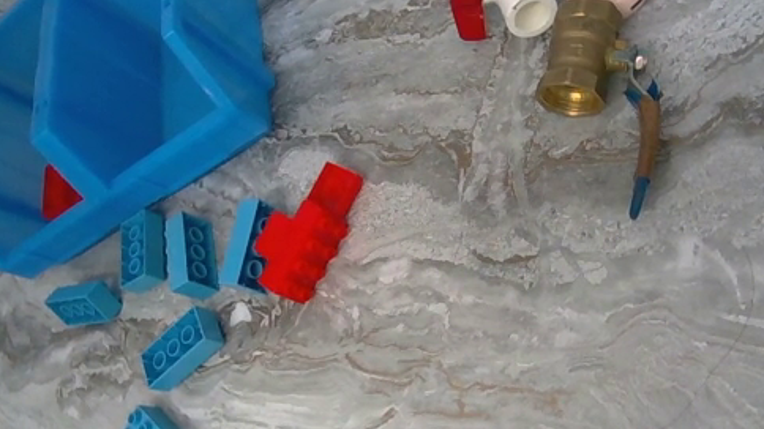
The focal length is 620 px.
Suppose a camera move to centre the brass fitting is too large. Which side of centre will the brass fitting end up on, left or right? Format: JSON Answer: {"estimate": "left"}
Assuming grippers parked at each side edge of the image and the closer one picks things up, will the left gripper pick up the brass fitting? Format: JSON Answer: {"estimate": "no"}
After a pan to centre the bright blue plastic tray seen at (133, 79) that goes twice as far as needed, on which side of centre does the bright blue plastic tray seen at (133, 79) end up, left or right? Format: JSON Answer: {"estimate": "right"}
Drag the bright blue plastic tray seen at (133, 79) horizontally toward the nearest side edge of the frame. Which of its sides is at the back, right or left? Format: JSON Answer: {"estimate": "right"}
